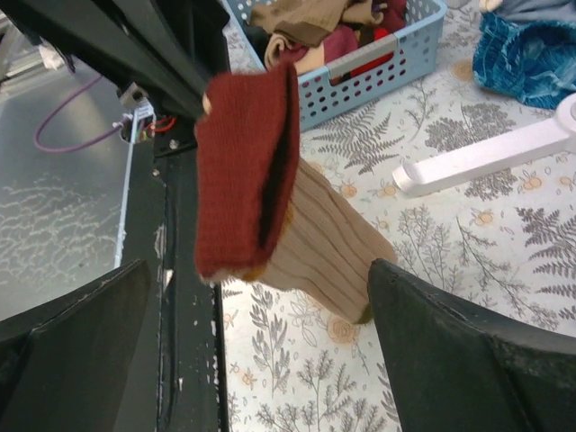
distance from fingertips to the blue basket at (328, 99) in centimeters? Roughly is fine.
Approximately 37 cm.

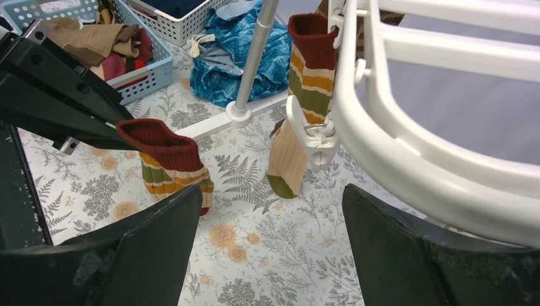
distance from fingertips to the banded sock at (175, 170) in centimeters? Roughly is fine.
Approximately 14 cm.

